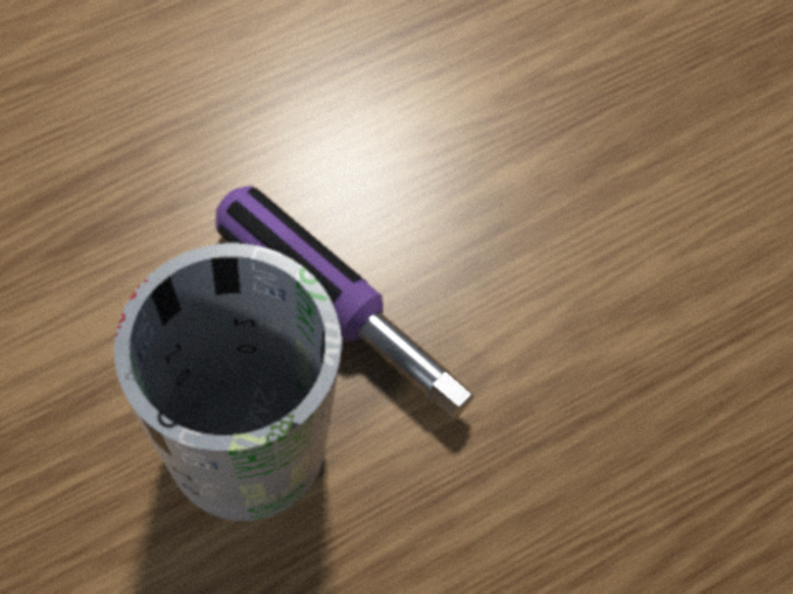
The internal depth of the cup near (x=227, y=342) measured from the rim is 6.8 centimeters.
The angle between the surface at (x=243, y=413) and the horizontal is 0 deg.
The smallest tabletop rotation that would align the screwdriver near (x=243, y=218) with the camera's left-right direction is 43 deg.
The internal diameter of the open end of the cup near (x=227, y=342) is 4.5 centimeters.
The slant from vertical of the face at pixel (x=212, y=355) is 3 deg.
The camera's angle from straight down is 27 deg.
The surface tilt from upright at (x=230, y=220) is 38 deg.
